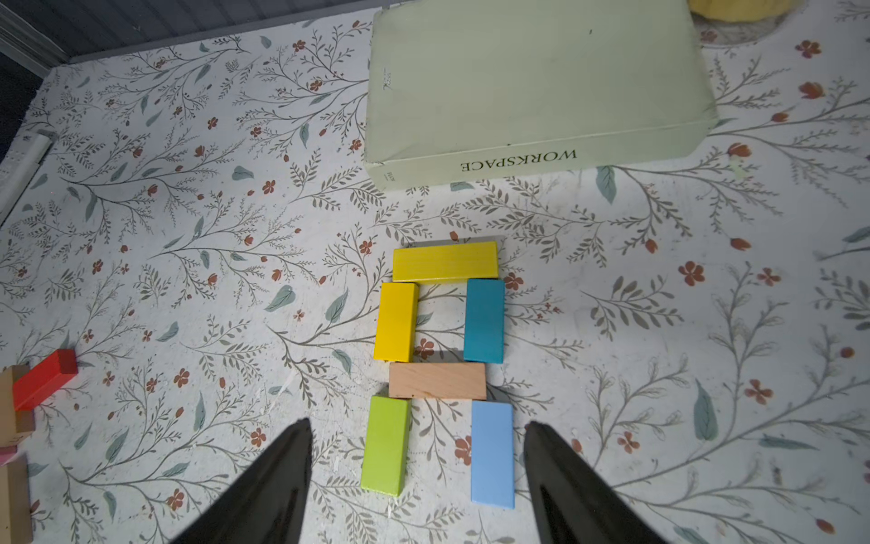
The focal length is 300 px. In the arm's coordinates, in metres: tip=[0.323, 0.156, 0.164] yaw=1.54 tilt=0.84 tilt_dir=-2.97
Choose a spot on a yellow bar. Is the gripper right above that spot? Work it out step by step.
Yellow bar: at (445, 261)
Going straight down, the gripper lands at: (465, 409)
Offset right in the image: about -0.010 m
Offset up in the image: about 0.109 m
Image right, in the arm's axes = (cos(yaw), sin(yaw)) = (cos(1.54), sin(1.54)) = (0.031, 1.000)
Image up, in the arm's axes = (-sin(yaw), cos(yaw)) = (-1.000, 0.031)
Move = offset right * image right + offset up * image up = -0.010 * (0.031, 1.000) + 0.109 * (-1.000, 0.031) = (-0.109, -0.007) m
Target = tip + move = (0.323, 0.156) + (-0.109, -0.007) = (0.214, 0.149) m
Length of the move = sqrt((-0.109)^2 + (-0.007)^2) = 0.109 m
Lined up (within 0.02 m)? 0.109 >= 0.02, so no
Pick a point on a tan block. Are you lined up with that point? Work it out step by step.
Tan block: at (437, 381)
Going straight down, the gripper lands at: (465, 409)
Offset right in the image: about -0.020 m
Offset up in the image: about 0.018 m
Image right, in the arm's axes = (cos(yaw), sin(yaw)) = (cos(1.54), sin(1.54)) = (0.031, 1.000)
Image up, in the arm's axes = (-sin(yaw), cos(yaw)) = (-1.000, 0.031)
Move = offset right * image right + offset up * image up = -0.020 * (0.031, 1.000) + 0.018 * (-1.000, 0.031) = (-0.019, -0.019) m
Target = tip + move = (0.323, 0.156) + (-0.019, -0.019) = (0.304, 0.137) m
Length of the move = sqrt((-0.019)^2 + (-0.019)^2) = 0.027 m
Lined up (within 0.02 m)? 0.027 >= 0.02, so no
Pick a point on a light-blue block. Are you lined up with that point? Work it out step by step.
Light-blue block: at (492, 454)
Going straight down, the gripper lands at: (465, 409)
Offset right in the image: about 0.020 m
Offset up in the image: about -0.026 m
Image right, in the arm's axes = (cos(yaw), sin(yaw)) = (cos(1.54), sin(1.54)) = (0.031, 1.000)
Image up, in the arm's axes = (-sin(yaw), cos(yaw)) = (-1.000, 0.031)
Move = offset right * image right + offset up * image up = 0.020 * (0.031, 1.000) + (-0.026) * (-1.000, 0.031) = (0.027, 0.019) m
Target = tip + move = (0.323, 0.156) + (0.027, 0.019) = (0.350, 0.175) m
Length of the move = sqrt(0.027^2 + 0.019^2) = 0.033 m
Lined up (within 0.02 m)? 0.033 >= 0.02, so no
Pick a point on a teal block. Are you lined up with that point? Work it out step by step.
Teal block: at (484, 319)
Going straight down, the gripper lands at: (465, 409)
Offset right in the image: about 0.019 m
Offset up in the image: about 0.062 m
Image right, in the arm's axes = (cos(yaw), sin(yaw)) = (cos(1.54), sin(1.54)) = (0.031, 1.000)
Image up, in the arm's axes = (-sin(yaw), cos(yaw)) = (-1.000, 0.031)
Move = offset right * image right + offset up * image up = 0.019 * (0.031, 1.000) + 0.062 * (-1.000, 0.031) = (-0.061, 0.021) m
Target = tip + move = (0.323, 0.156) + (-0.061, 0.021) = (0.262, 0.177) m
Length of the move = sqrt((-0.061)^2 + 0.021^2) = 0.065 m
Lined up (within 0.02 m)? 0.065 >= 0.02, so no
